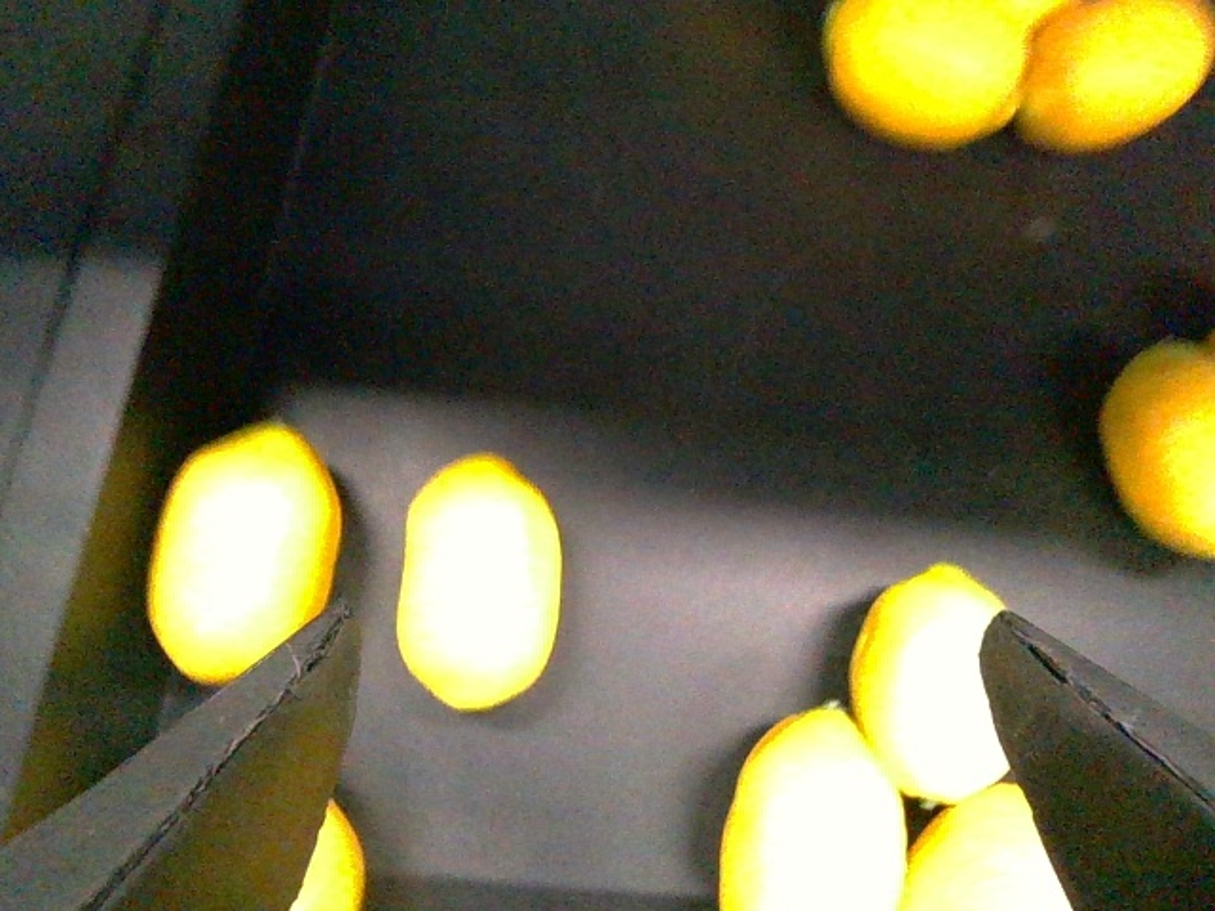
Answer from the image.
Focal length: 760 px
The yellow oval lemon @ column 479, row 608 has a width of 5.2 cm.
The longest side of the yellow oval lemon @ column 479, row 608 is approximately 8.7 cm.
The distance from the camera to the yellow oval lemon @ column 479, row 608 is 23.7 cm.
